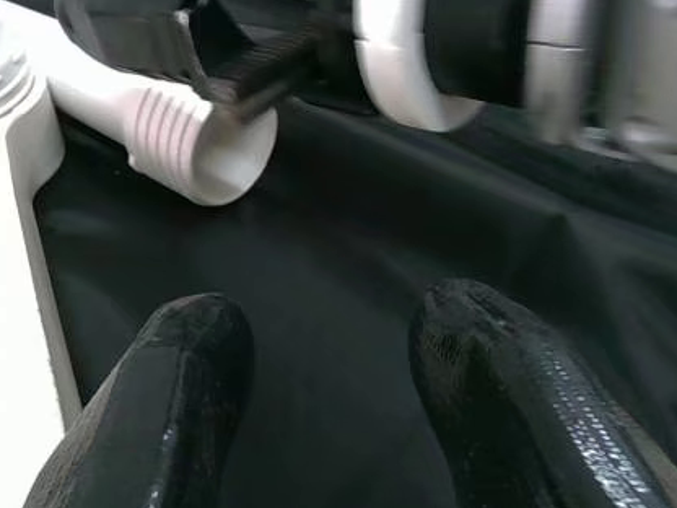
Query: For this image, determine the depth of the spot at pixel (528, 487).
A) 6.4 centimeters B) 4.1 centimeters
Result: A)
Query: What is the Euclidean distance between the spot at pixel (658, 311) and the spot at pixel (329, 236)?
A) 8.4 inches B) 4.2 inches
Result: B)
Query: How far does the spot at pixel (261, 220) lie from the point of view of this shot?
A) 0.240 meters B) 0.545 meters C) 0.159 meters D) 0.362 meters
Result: A)
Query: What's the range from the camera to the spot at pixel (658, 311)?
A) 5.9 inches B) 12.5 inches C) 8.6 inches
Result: C)
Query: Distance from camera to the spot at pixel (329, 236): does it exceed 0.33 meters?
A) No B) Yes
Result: A)
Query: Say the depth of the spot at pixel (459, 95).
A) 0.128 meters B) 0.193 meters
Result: A)
